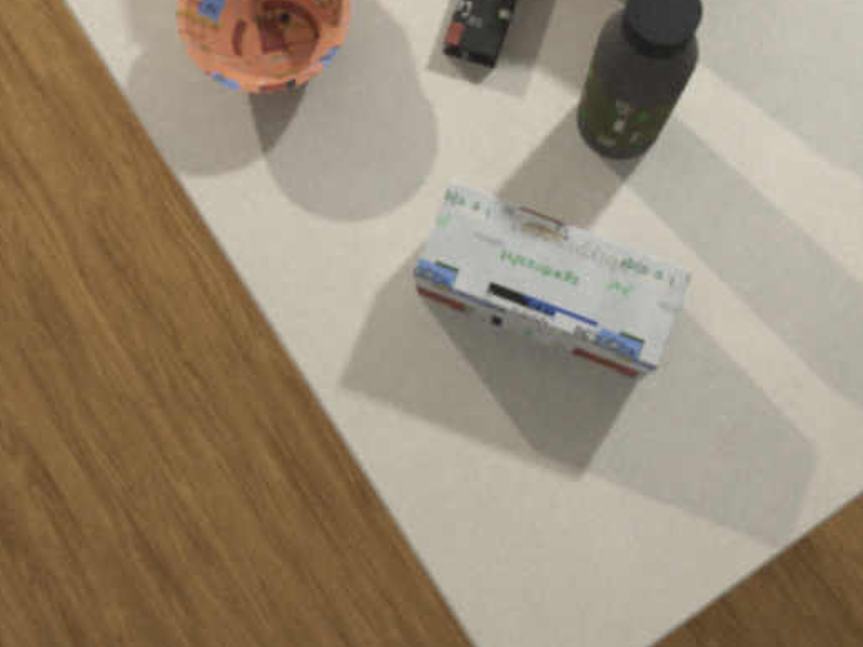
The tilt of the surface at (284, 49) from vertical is 90°.
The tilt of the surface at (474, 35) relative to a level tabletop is 0°.
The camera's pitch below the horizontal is 80°.
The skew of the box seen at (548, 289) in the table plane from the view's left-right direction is 22°.
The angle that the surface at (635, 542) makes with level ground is 0°.
